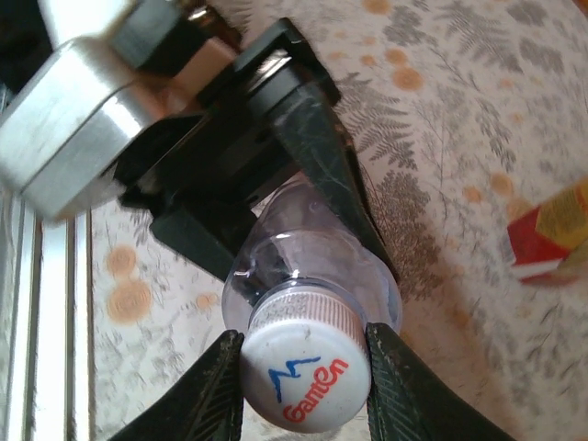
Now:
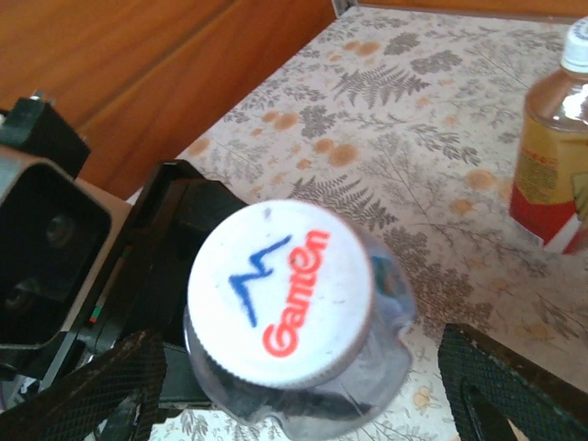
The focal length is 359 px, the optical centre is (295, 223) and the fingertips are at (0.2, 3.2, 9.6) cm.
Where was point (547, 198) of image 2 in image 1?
[553, 236]
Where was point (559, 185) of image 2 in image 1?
[575, 233]
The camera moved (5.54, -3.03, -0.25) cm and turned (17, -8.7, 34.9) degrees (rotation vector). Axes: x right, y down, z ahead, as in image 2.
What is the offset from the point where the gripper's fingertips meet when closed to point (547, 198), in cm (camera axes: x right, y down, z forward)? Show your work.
Match in image 1: (553, 236)
Lens distortion: small
Without the rotation = (553, 236) rotated by (-17, 8.7, -34.9) degrees = (627, 158)
Disparity in x = 627 − 547 = 80 px
Pixels from centre = 627 − 295 = 332 px
Depth = (focal length × move right − pixels from centre × move ahead) ÷ disparity = (359 × 5.54 − 332 × (-0.25)) ÷ 80 = (1988.86 − (-83)) ÷ 80 = 2071.86 ÷ 80 = 25.9 cm
Right of the camera ≈ 18.4 cm
Down from the camera ≈ -1.8 cm
From the fingertips = (right, down, depth) − fingertips = (18.4, -1.8, 25.9) − (0.2, 3.2, 9.6) = (18.2, -5.0, 16.3) cm
If I closed now, would that point be between the fingertips? no
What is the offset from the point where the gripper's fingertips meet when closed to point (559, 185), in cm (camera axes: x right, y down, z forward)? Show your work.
Match in image 1: (575, 233)
Lens distortion: small
Without the rotation = (575, 233) rotated by (-17, 8.7, -34.9) degrees = (645, 141)
Disparity in x = 645 − 559 = 86 px
Pixels from centre = 645 − 295 = 350 px
Depth = (focal length × move right − pixels from centre × move ahead) ÷ disparity = (359 × 5.54 − 350 × (-0.25)) ÷ 86 = (1988.86 − (-87.5)) ÷ 86 = 2076.36 ÷ 86 = 24.1 cm
Right of the camera ≈ 18.0 cm
Down from the camera ≈ -2.7 cm
From the fingertips = (right, down, depth) − fingertips = (18.0, -2.7, 24.1) − (0.2, 3.2, 9.6) = (17.8, -5.9, 14.5) cm
If I closed now, would that point be between the fingertips? no
